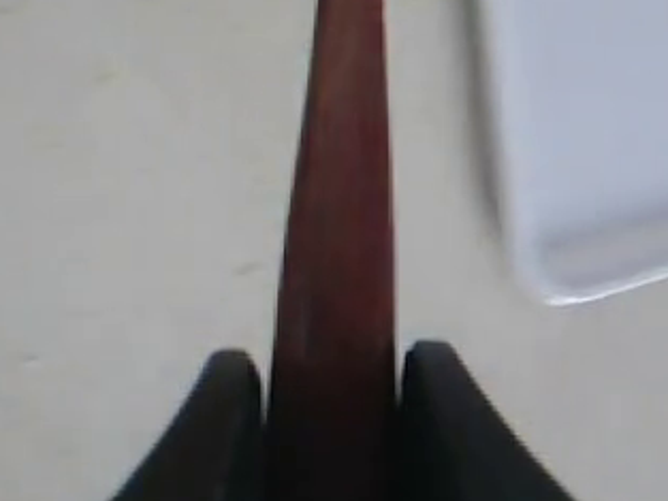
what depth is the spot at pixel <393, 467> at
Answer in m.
Estimated at 0.106 m.
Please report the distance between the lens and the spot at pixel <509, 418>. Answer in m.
Maybe 0.418 m.
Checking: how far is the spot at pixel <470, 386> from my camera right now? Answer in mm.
Maybe 108 mm.
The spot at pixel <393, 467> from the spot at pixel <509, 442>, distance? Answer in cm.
The distance is about 1.3 cm.
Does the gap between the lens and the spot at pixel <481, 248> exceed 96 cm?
No
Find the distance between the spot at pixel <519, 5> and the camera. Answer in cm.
Somewhere near 38.7 cm.
